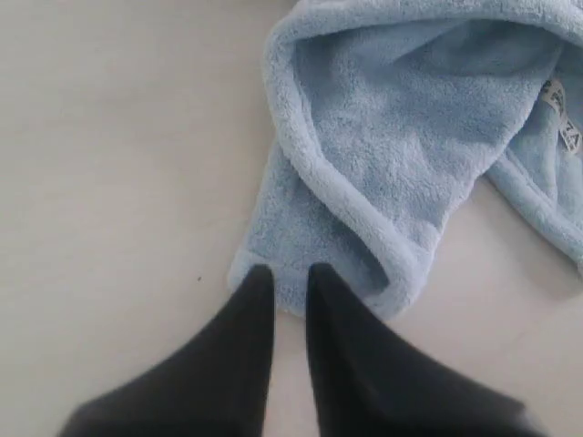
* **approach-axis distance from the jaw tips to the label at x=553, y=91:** 8 in.
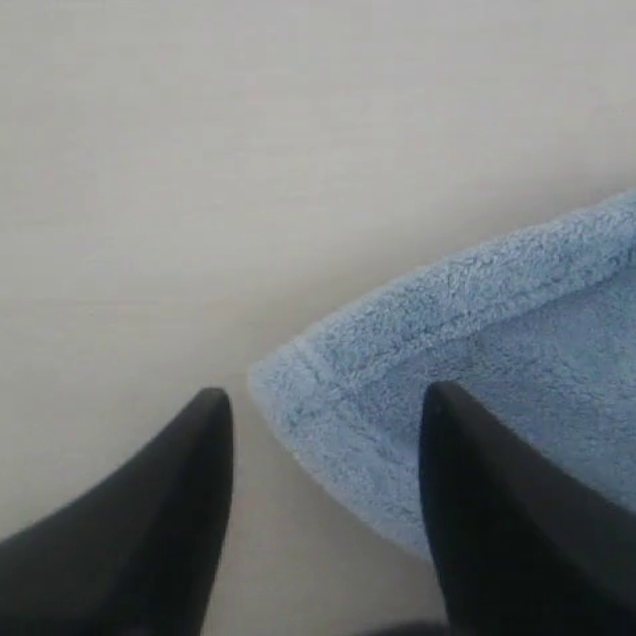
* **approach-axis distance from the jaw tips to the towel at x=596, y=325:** 3 in.
